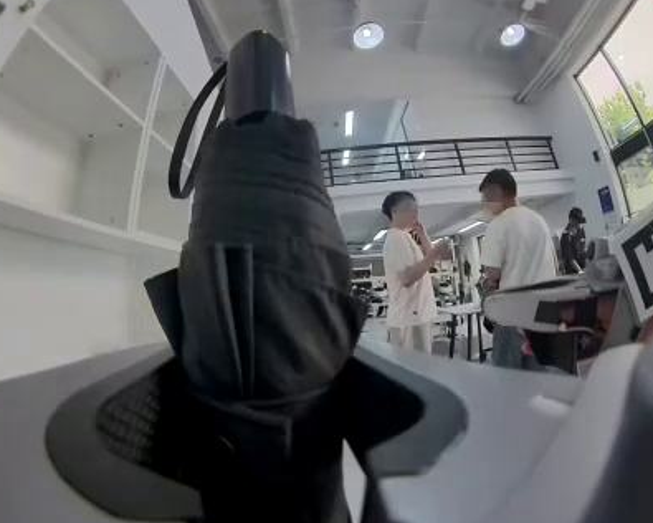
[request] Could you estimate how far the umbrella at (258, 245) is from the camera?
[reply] 3.0 inches
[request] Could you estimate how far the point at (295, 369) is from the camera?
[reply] 3.3 inches
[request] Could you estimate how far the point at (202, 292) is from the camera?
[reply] 2.9 inches
